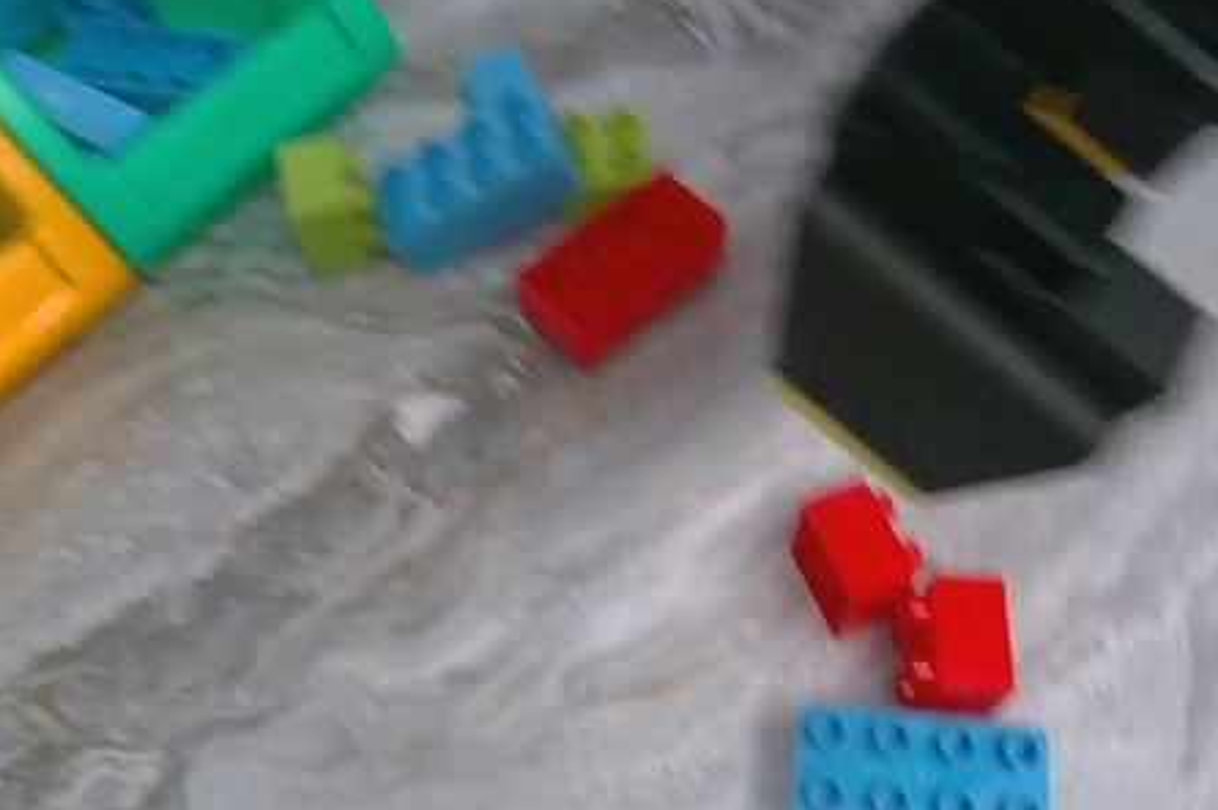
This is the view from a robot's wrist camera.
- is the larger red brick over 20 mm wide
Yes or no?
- yes
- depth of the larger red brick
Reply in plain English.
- Roughly 335 mm.
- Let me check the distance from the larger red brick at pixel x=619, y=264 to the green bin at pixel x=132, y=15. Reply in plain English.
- It comes to 214 mm.
